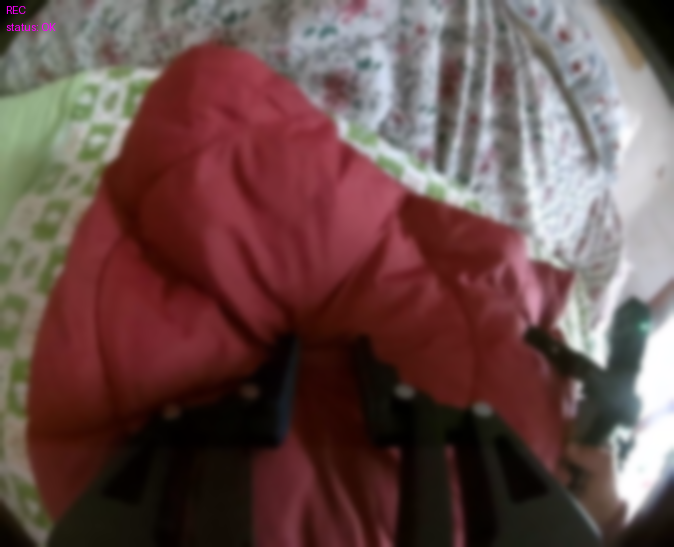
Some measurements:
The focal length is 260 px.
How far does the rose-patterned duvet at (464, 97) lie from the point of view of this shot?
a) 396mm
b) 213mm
b
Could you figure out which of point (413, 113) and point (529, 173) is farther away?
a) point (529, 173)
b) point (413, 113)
a
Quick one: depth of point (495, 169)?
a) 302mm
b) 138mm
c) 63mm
a
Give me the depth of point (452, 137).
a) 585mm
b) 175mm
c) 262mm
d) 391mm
c
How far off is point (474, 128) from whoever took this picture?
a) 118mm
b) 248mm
b
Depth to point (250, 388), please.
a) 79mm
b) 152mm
a
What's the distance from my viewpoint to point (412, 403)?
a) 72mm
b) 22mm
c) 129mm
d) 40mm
a
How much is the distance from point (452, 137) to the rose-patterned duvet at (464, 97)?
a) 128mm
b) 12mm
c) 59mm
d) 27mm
c
